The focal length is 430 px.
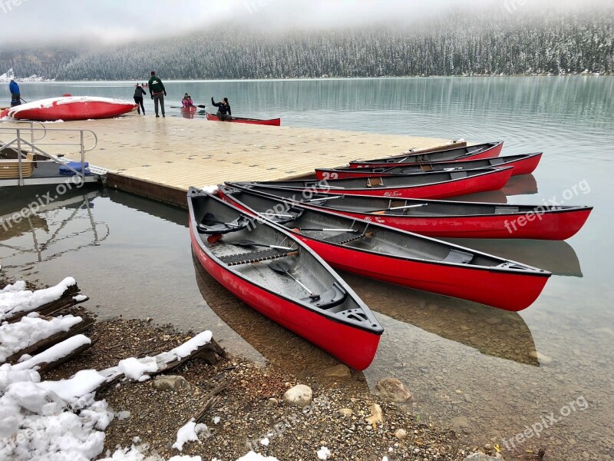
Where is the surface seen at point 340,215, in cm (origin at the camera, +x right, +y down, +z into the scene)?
(64, -29, 836)

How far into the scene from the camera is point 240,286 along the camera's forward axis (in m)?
6.05

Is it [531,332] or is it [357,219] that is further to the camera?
[357,219]

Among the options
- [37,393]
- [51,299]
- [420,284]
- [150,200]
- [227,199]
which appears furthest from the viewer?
[150,200]

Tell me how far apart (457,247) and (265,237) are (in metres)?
3.38

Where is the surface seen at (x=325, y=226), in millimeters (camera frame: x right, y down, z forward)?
(358, -84, 8594)

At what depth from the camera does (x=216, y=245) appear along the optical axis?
8.20 meters

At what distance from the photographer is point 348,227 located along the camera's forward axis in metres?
8.24

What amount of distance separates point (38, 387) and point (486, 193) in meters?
13.1

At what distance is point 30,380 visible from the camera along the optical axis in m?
3.91

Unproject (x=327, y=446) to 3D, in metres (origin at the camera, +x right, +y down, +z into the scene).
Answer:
(0.18, 1.87, 3.75)

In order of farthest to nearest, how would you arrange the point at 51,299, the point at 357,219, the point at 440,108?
the point at 440,108
the point at 357,219
the point at 51,299

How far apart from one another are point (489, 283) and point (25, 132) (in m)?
24.0

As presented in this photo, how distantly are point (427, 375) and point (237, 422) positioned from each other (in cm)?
223

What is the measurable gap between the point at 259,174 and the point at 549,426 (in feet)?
32.3

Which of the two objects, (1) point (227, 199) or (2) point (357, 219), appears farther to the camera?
(1) point (227, 199)

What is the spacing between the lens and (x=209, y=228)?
8.26 meters

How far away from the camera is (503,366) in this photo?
16.9 ft

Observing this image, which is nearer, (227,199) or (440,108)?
(227,199)

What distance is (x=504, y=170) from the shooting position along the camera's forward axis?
1223 centimetres

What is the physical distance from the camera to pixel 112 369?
14.7 feet

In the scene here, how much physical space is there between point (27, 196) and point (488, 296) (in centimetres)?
1359

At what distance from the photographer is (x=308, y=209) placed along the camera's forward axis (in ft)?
29.3
